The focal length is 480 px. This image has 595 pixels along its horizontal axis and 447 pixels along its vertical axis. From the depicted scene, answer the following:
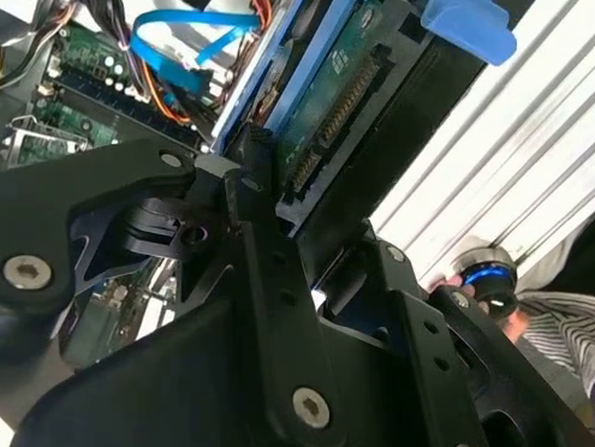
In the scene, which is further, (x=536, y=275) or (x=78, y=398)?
(x=536, y=275)

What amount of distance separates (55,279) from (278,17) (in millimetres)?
225

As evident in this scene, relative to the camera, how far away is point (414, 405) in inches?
3.05

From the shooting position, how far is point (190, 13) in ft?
0.899

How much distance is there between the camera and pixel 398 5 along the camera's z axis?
0.107 meters

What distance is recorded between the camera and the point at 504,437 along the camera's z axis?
0.100 meters

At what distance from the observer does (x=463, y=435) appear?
0.074 m

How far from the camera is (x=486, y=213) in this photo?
19.99 inches

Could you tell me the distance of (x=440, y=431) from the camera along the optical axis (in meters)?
0.072

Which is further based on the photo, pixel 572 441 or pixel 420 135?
pixel 420 135

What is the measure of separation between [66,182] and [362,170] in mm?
68

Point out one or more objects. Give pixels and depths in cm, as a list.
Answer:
- striped sleeve (591, 334): 72.3 cm

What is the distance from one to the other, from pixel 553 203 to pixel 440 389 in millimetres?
486

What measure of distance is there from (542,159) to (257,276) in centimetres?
46.6

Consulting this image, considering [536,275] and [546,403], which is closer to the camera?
[546,403]

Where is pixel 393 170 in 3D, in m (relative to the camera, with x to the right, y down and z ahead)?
(0.024, -0.013, 0.119)

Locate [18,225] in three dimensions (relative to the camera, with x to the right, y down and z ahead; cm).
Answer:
(-4.2, 0.0, 7.0)

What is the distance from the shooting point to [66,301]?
0.065m
